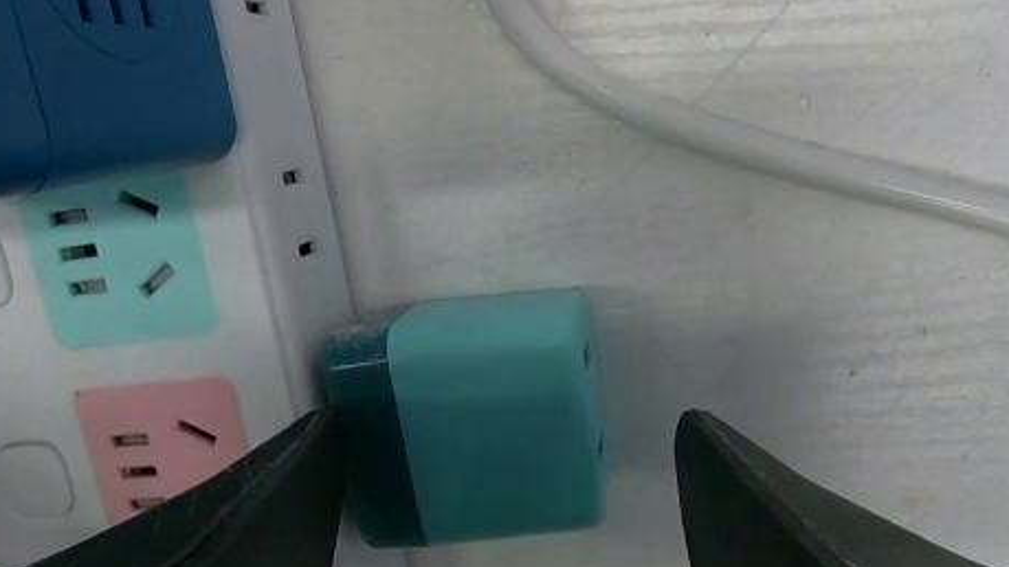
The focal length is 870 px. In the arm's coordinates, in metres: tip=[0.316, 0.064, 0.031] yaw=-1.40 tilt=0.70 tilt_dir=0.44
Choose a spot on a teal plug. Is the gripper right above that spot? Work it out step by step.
Teal plug: at (464, 396)
Where the gripper would land: (510, 432)
Error right in the image ~ -0.006 m
Error up in the image ~ 0.009 m
Image right, in the arm's axes = (cos(yaw), sin(yaw)) = (cos(-1.40), sin(-1.40)) = (0.170, -0.985)
Image up, in the arm's axes = (-sin(yaw), cos(yaw)) = (0.985, 0.170)
Move = error right * image right + error up * image up = -0.006 * (0.170, -0.985) + 0.009 * (0.985, 0.170) = (0.008, 0.007) m
New position = tip + move = (0.316, 0.064) + (0.008, 0.007) = (0.324, 0.071) m
Length of the move = sqrt(0.008**2 + 0.007**2) = 0.011 m
Lined up (within 0.02 m)? 0.011 < 0.02, so yes
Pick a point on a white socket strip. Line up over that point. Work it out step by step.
White socket strip: at (5, 379)
Where the gripper would land: (510, 432)
Error right in the image ~ -0.090 m
Error up in the image ~ 0.007 m
Image right, in the arm's axes = (cos(yaw), sin(yaw)) = (cos(-1.40), sin(-1.40)) = (0.170, -0.985)
Image up, in the arm's axes = (-sin(yaw), cos(yaw)) = (0.985, 0.170)
Move = error right * image right + error up * image up = -0.090 * (0.170, -0.985) + 0.007 * (0.985, 0.170) = (-0.008, 0.090) m
New position = tip + move = (0.316, 0.064) + (-0.008, 0.090) = (0.308, 0.154) m
Length of the move = sqrt((-0.008)**2 + 0.090**2) = 0.090 m
Lined up before the move (within 0.02 m)? 0.090 >= 0.02, so no
